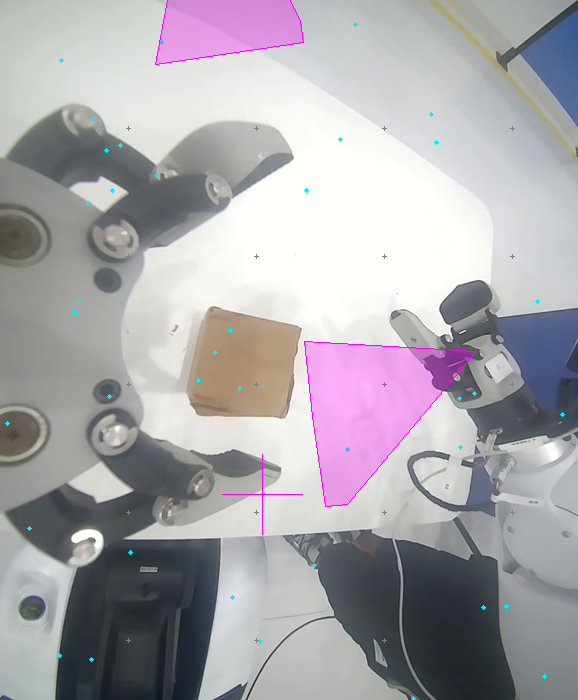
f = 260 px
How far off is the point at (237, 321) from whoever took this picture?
Approx. 21.0 centimetres

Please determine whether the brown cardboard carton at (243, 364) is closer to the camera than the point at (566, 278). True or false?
True

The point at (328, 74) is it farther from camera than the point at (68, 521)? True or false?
True

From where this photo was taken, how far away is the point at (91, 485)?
Approx. 23.0 centimetres

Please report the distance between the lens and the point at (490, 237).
Approx. 50.0 centimetres

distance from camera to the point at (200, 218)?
Approx. 8.2 centimetres

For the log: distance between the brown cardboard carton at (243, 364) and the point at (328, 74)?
Approx. 168.5 centimetres

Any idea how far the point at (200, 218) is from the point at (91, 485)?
Approx. 27.6 centimetres

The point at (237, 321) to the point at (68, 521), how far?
Approx. 16.2 centimetres

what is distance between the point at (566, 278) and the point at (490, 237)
Approx. 261.1 centimetres

